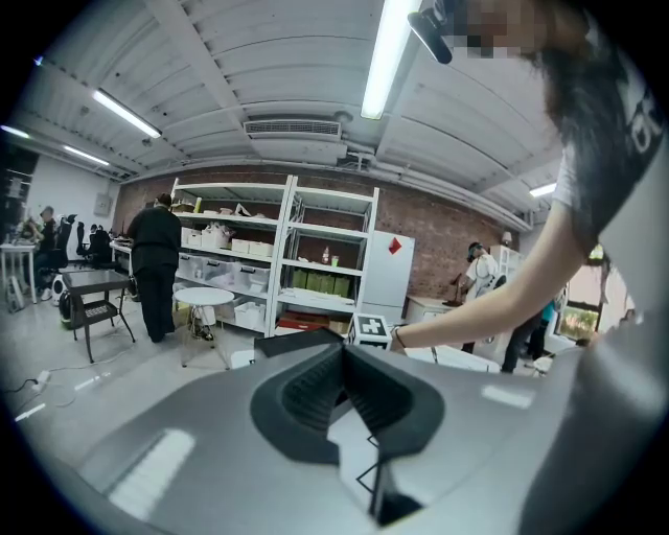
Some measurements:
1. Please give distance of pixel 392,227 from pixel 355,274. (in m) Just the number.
1.215
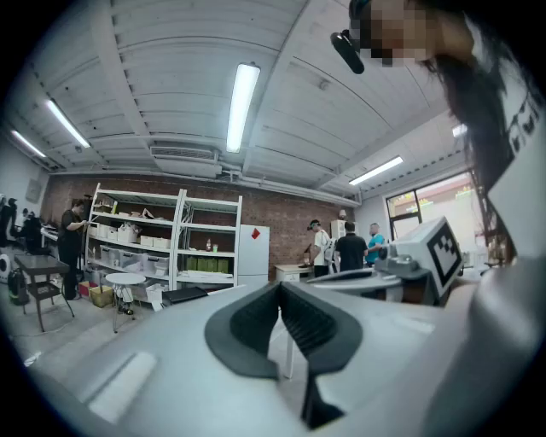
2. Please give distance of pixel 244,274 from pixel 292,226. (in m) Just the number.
1.718
